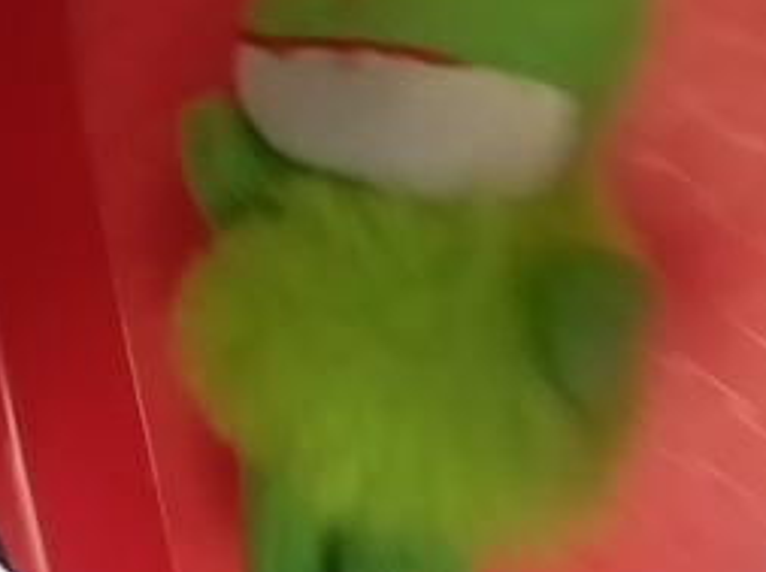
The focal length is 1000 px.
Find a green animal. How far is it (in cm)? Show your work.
Position in the image: (425, 304)
Endpoints: (176, 316), (643, 321)
Apparent size = √((643 − 176)² + (321 − 316)²) = 467 px
Actual size ≈ 4.1 cm
Distance from the camera = focal length × actual size / apparent size = 1000 × 4.1 / 467 = 8.8 cm
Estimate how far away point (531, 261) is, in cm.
8.3
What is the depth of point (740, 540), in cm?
11.9
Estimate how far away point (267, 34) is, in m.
0.09
